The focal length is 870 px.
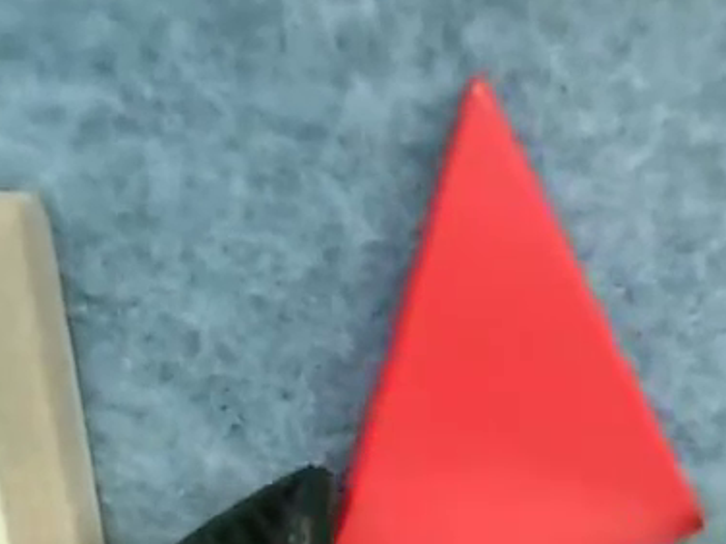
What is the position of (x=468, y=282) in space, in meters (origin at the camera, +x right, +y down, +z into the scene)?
(0.013, 0.001, 0.110)

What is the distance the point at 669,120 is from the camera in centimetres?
10.8

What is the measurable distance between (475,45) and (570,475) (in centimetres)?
5.8

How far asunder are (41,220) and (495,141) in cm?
5.9

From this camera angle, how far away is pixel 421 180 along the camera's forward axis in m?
0.112

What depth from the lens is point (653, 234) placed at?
11.3cm

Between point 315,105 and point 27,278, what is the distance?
0.042 meters

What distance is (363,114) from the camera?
11.0 cm

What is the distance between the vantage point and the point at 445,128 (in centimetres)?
11.0

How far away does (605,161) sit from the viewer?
0.361ft

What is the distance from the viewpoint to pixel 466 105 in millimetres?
105

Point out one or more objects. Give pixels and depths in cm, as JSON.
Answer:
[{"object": "red triangle", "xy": [510, 427], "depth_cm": 11.5}]

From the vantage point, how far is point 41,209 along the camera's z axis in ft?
0.376

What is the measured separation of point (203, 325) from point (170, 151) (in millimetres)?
24

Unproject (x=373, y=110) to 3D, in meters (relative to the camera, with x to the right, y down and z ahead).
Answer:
(0.001, -0.020, 0.110)
